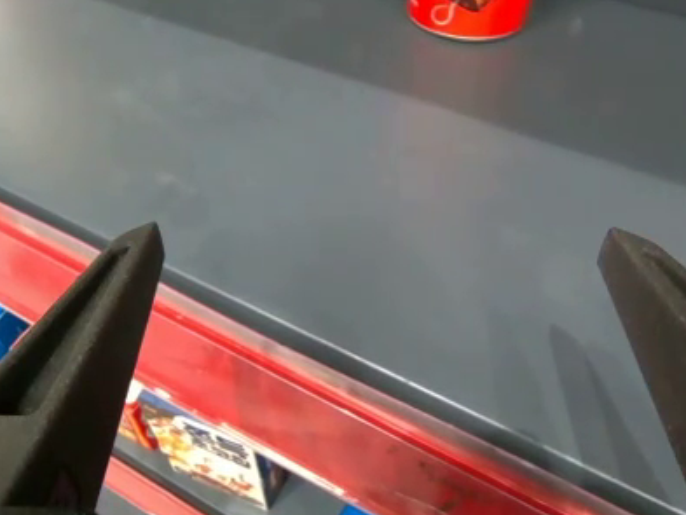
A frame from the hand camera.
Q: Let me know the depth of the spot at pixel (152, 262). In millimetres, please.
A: 119 mm
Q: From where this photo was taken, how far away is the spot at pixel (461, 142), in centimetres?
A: 23.1 cm
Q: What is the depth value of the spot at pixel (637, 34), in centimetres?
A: 28.4 cm
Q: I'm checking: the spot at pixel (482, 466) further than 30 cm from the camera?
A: No
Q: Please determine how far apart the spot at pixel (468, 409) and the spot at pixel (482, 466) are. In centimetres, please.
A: 1.5 cm
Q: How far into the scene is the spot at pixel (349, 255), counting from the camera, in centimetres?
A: 19.3 cm
